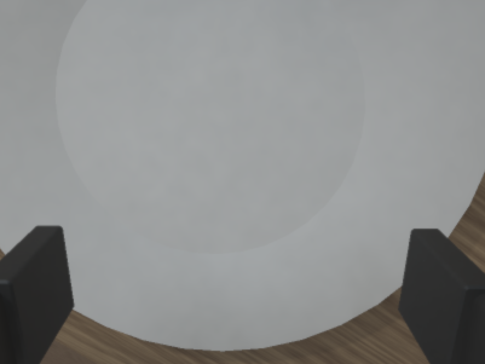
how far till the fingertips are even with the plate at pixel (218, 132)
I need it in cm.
Roughly 9.1cm ahead of the tips.
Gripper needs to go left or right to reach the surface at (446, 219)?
From what I can see, right.
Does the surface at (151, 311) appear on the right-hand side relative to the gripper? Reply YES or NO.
NO
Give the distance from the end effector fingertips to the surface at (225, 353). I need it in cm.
About 14.9cm.
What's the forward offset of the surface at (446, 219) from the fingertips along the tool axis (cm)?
Approx. 7.6cm.
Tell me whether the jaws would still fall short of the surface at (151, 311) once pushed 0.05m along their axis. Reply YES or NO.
YES
